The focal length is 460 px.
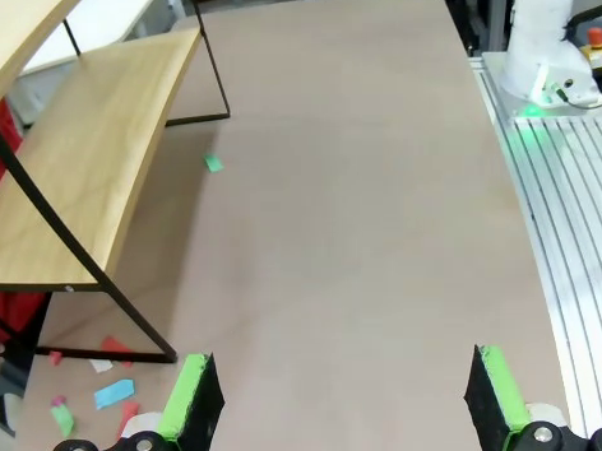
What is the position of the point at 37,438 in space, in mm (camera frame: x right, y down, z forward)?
(-303, 241, 429)

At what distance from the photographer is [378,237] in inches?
20.76

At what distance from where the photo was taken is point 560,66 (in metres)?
0.761

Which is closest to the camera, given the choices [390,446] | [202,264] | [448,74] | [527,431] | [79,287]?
[527,431]

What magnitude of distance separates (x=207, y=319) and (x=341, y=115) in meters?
0.357

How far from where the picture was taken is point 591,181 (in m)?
0.702

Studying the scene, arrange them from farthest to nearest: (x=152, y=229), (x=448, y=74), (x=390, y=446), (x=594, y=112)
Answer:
(x=594, y=112)
(x=448, y=74)
(x=152, y=229)
(x=390, y=446)

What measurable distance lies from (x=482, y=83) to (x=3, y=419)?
172.2 cm

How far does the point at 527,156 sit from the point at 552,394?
504 mm

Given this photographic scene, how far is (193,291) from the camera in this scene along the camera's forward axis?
0.522 m

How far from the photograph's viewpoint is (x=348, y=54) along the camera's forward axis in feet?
2.556

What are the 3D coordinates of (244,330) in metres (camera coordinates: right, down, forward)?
(-0.061, 0.111, 0.482)

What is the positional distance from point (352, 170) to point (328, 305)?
0.651ft

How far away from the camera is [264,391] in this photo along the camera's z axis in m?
0.436

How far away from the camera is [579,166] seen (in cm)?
72.6

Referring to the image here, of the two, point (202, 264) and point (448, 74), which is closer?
point (202, 264)

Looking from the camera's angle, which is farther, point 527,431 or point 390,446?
point 390,446

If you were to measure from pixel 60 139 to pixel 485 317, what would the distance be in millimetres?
506

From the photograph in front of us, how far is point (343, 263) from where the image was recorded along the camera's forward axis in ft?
1.684

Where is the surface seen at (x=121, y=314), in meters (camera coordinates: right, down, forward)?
(-0.214, 0.105, 0.519)

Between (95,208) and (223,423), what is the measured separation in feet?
0.779

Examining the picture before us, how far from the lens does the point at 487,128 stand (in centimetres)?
61.4
